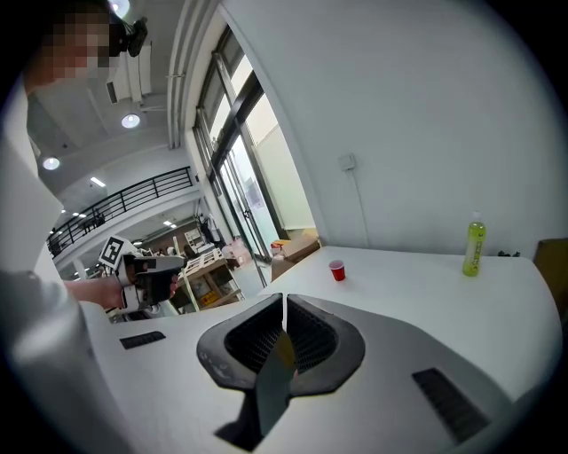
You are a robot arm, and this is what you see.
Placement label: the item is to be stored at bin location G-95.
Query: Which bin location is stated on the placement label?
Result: The stated bin location is G-95.
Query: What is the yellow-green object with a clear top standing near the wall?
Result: A bottle.
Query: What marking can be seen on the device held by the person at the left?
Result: It bears a black-and-white square pattern resembling a printed marker.
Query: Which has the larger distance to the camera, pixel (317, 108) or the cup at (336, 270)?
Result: pixel (317, 108)
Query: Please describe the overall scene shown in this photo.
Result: The photo shows a wide-angle view of a white table beside a plain pale wall, with a dark gripper in the foreground and a few items on the table. A person in white stands at the left holding a device. Behind them is a bright indoor space with tall windows, a railed upper level and cluttered shelving.
